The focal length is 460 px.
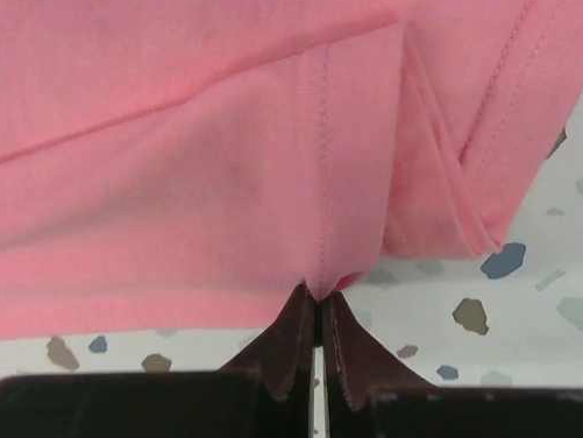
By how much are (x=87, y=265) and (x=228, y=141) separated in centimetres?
6.9

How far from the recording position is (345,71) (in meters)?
0.109

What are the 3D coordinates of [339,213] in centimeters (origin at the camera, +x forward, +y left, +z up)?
(12.6, -1.3, 0.1)

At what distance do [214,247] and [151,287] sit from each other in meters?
0.032

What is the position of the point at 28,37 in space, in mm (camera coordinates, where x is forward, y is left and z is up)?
(119, 65, 45)

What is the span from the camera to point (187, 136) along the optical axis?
0.406ft

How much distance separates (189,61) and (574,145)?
0.346 feet

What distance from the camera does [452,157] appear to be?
0.390 ft

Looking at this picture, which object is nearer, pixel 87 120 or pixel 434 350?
pixel 87 120

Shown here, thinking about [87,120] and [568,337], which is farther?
[568,337]

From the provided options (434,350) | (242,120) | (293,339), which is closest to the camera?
(293,339)

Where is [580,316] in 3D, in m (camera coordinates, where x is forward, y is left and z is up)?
(0.153, -0.102, -0.034)

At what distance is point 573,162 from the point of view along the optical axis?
0.124 meters

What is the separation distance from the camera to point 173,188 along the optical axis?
0.438 ft

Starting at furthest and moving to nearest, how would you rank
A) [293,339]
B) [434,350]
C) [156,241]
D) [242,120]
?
1. [434,350]
2. [156,241]
3. [242,120]
4. [293,339]

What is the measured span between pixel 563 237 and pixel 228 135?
0.348 ft

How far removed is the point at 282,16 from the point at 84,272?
0.104m

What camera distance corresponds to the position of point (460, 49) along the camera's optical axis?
10.9cm

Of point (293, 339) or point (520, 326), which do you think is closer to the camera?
point (293, 339)

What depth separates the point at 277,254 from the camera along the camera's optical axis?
0.143m

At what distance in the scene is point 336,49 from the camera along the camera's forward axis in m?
0.109

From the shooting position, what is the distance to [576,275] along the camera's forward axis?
0.144 m
